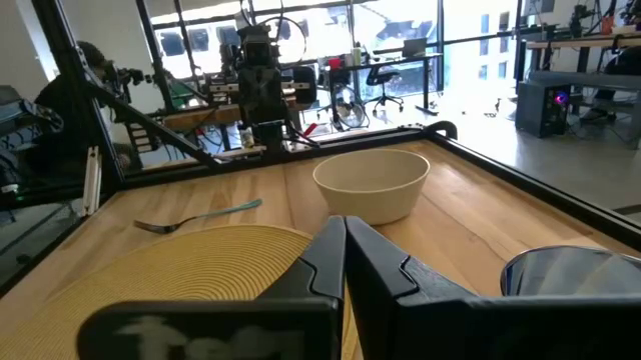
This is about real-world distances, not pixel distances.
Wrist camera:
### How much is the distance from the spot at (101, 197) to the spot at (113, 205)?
My estimate is 2.3 inches.

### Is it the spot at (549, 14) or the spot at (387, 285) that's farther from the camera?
The spot at (549, 14), by depth.

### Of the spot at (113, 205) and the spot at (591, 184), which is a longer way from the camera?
Farther: the spot at (591, 184)

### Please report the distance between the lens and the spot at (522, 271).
It's 12.4 inches away.

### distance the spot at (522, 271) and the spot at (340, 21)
Just about 180.9 inches.

